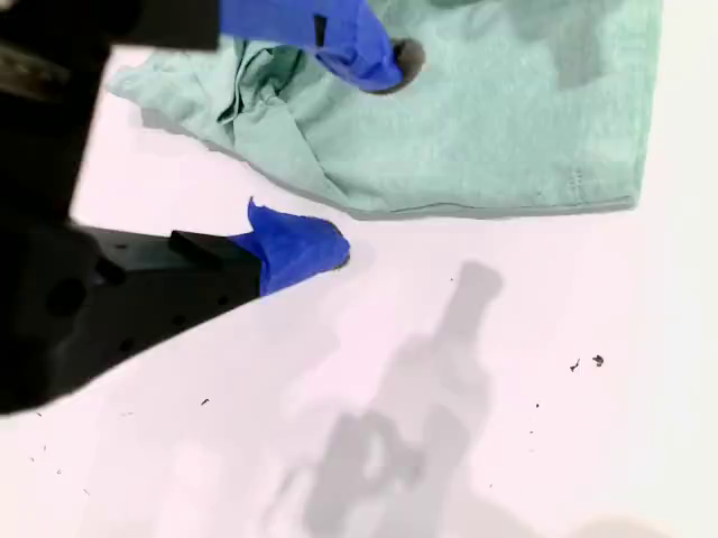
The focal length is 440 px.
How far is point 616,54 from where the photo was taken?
14.1 centimetres

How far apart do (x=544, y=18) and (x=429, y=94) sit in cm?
4.7

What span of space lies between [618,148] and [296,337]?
145mm

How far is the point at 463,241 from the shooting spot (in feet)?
0.55

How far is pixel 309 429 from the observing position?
188 mm

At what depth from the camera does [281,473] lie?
19.1cm

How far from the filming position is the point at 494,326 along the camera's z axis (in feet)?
0.51

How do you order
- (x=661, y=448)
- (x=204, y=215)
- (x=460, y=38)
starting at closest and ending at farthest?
(x=661, y=448) < (x=460, y=38) < (x=204, y=215)

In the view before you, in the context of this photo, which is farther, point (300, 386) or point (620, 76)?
point (300, 386)

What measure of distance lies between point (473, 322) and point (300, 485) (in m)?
0.10

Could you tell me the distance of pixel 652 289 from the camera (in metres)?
0.13

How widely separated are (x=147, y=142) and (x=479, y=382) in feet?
0.92

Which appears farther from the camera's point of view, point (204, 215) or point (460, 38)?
point (204, 215)

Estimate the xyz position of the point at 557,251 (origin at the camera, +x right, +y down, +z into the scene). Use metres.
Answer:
(0.065, -0.008, 0.148)

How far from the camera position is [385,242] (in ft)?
0.61

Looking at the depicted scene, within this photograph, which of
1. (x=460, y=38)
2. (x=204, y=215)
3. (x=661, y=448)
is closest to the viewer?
(x=661, y=448)

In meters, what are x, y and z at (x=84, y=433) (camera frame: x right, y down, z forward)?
(-0.175, 0.100, 0.275)

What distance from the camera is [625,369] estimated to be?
0.425 ft

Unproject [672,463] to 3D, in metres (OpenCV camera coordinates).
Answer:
(0.084, 0.051, 0.119)

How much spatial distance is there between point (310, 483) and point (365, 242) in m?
0.10

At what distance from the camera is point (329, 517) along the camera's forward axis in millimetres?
173

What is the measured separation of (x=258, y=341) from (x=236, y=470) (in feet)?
0.20

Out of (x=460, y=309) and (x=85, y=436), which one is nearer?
(x=460, y=309)
